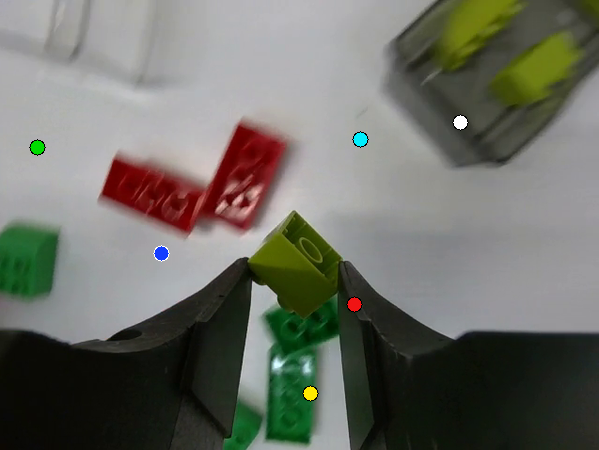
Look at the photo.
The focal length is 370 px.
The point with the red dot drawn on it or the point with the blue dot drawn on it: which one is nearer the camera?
The point with the red dot drawn on it
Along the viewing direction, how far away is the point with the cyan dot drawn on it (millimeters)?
237 millimeters
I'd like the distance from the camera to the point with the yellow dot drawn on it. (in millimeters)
241 millimeters
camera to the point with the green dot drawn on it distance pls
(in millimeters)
258 millimeters
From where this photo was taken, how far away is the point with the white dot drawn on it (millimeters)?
190 millimeters
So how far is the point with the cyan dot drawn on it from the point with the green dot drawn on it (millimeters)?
223 millimeters
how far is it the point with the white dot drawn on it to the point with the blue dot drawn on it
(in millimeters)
204 millimeters
